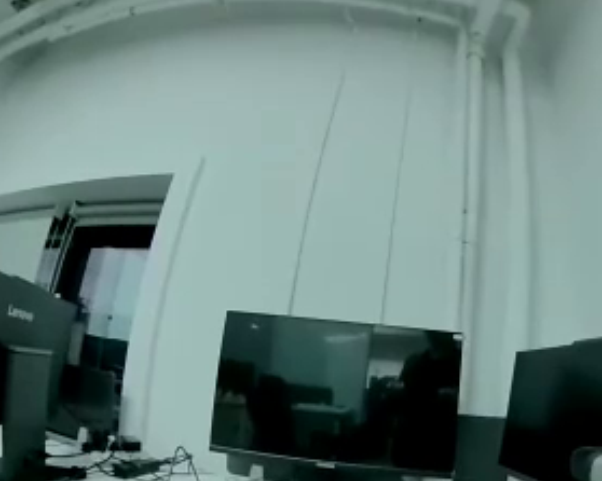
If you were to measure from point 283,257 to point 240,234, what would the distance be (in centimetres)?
19.2

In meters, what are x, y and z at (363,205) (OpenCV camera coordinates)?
(0.217, -0.128, 1.191)

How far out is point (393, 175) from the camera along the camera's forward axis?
1228mm

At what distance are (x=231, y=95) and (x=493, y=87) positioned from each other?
1.171m

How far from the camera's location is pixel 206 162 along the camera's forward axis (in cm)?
141.9

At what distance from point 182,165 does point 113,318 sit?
78.1cm

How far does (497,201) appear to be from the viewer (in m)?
1.096

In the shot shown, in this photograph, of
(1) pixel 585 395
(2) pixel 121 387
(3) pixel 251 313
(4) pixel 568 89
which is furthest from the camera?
(4) pixel 568 89

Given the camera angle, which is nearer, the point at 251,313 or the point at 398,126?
the point at 251,313

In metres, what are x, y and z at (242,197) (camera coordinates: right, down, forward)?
(-0.217, -0.162, 1.305)

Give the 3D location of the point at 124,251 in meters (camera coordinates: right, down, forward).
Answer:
(-0.888, 0.017, 1.685)

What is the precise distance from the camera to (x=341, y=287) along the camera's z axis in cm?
107.0

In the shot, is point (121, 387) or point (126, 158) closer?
point (121, 387)

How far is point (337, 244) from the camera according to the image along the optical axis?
1.142 meters

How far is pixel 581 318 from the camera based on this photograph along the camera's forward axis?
0.800m

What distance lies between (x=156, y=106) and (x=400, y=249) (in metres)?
1.366

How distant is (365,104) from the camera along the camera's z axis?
1.413m

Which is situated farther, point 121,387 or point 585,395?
point 121,387

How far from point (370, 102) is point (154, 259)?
1.047 metres

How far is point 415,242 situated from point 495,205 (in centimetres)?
34.6

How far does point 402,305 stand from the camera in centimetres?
100.2

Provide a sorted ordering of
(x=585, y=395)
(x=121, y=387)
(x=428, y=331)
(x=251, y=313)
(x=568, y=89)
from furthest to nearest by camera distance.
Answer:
(x=568, y=89) > (x=121, y=387) > (x=251, y=313) > (x=428, y=331) > (x=585, y=395)

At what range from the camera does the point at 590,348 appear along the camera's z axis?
0.442 metres
